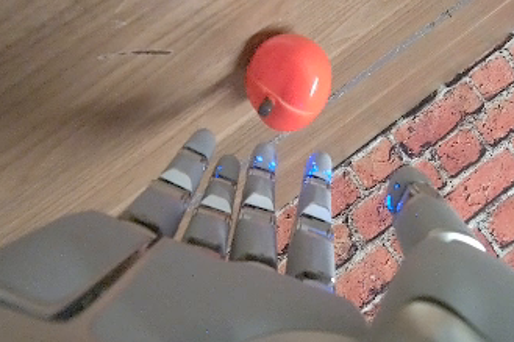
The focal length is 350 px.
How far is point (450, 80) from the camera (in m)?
0.667
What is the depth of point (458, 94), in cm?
66.0
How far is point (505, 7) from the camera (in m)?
0.520
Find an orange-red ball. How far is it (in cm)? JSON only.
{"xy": [289, 72], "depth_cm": 21.0}
